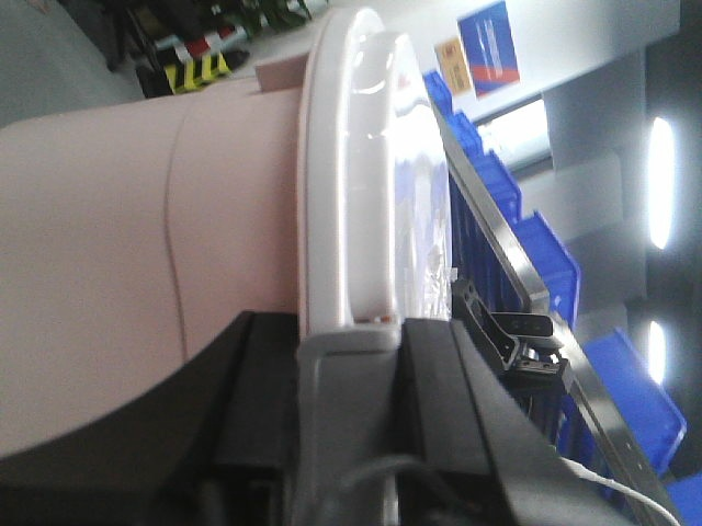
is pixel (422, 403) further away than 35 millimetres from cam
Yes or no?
Yes

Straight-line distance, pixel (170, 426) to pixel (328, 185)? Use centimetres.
4.9 centimetres

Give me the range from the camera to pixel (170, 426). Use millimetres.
71 millimetres

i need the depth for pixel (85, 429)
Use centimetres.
7.1 centimetres

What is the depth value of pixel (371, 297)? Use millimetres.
97 millimetres

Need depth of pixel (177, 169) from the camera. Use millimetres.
128 millimetres

